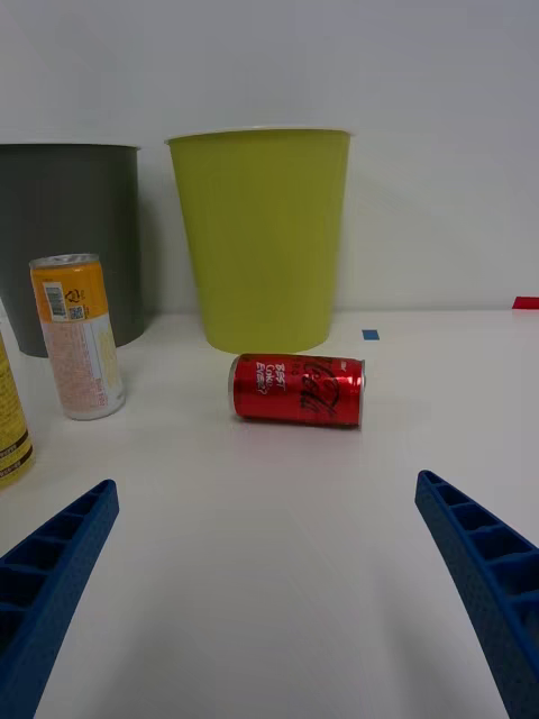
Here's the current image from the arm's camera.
Operator: Tell me if the surface at 404,481 is nearer to the camera than 200 mm. Format: JSON
Robot: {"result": false}
Operator: Between the surface at 408,134 and the surface at 346,413, which is nearer the lens? Format: JSON
Robot: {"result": "surface at 346,413"}
Operator: distance from camera to the red can at 297,390 (millimetres)? Format: JSON
Robot: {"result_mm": 336}
Operator: checking depth order, the surface at 106,171 or the surface at 439,690 nearer the camera? Format: JSON
Robot: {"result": "surface at 439,690"}
Operator: depth of the surface at 499,43
Give it in millimetres. Format: JSON
Robot: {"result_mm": 517}
Operator: distance camera the surface at 418,344
Give it in millimetres. Format: JSON
Robot: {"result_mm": 522}
